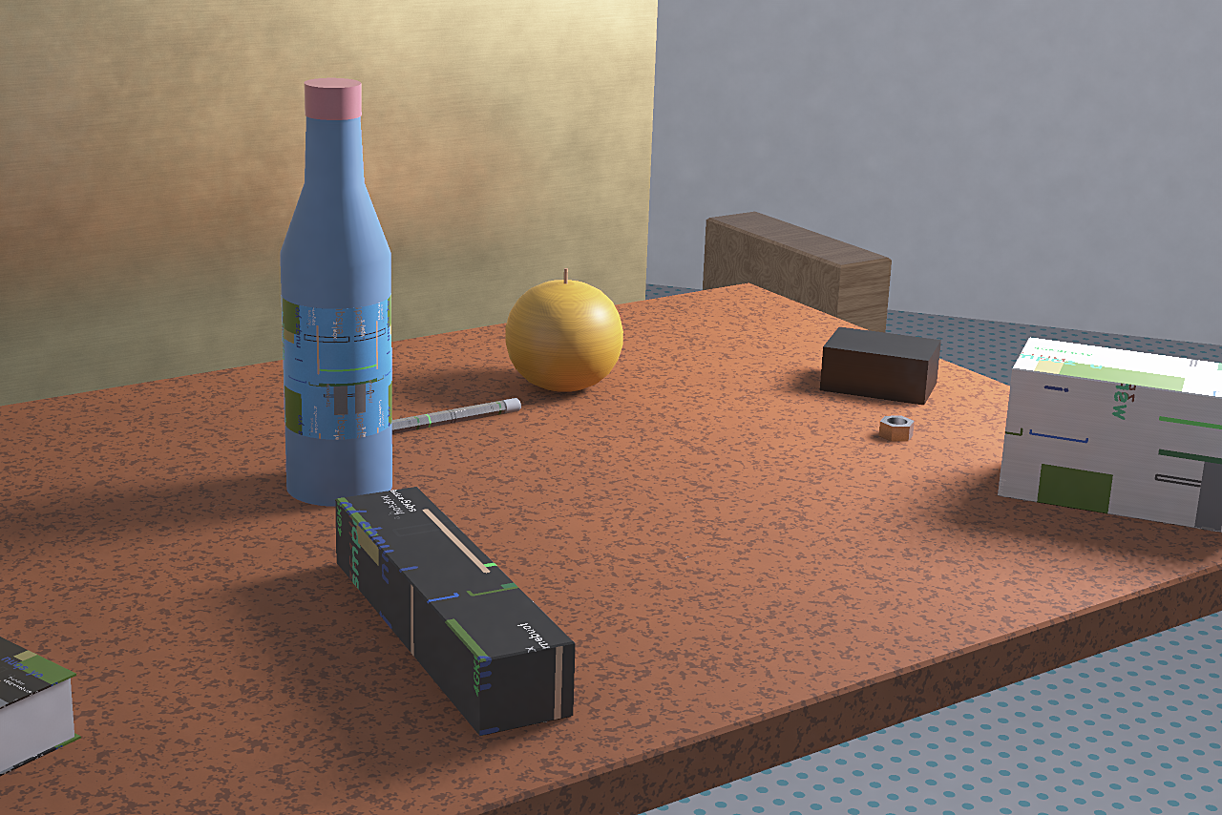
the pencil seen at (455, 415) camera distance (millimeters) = 1154
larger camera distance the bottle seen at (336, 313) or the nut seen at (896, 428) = nut
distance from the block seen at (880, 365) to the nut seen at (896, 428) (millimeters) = 82
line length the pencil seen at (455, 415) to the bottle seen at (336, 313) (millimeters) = 181
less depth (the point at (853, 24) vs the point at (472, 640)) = point at (472, 640)
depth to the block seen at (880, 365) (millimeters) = 1221
